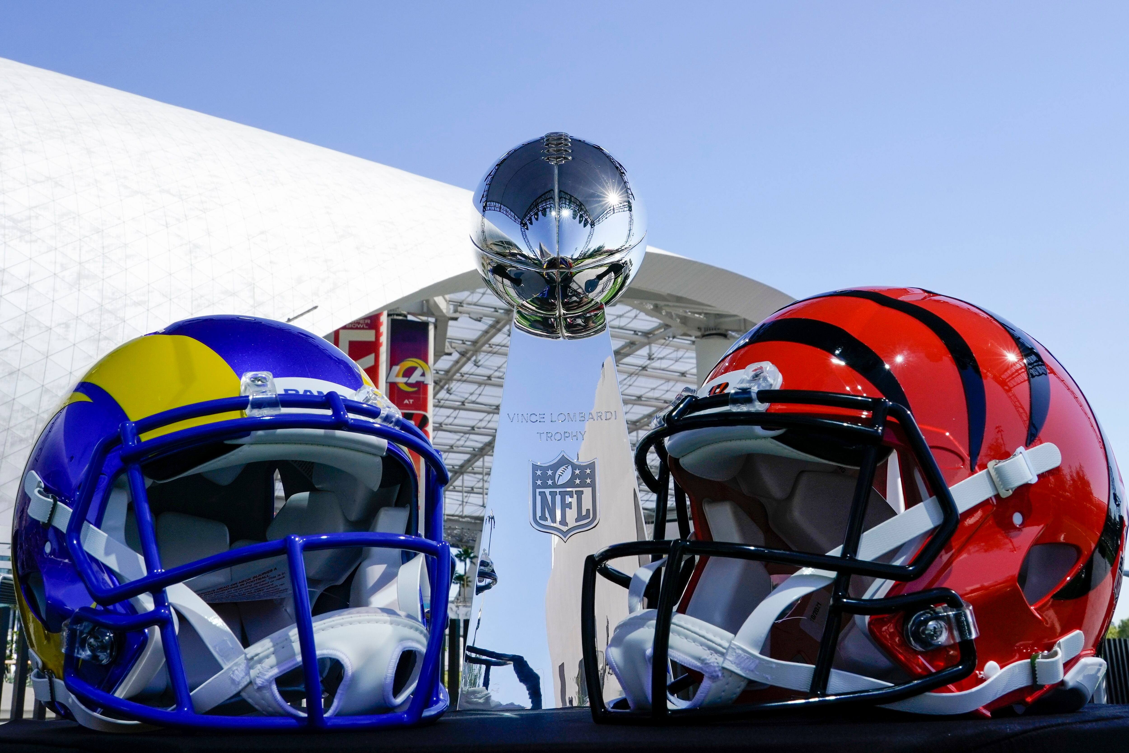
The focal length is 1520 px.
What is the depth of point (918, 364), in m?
0.994
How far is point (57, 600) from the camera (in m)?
1.002
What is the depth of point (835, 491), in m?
1.114
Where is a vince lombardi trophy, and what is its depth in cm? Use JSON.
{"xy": [554, 418], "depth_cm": 133.2}
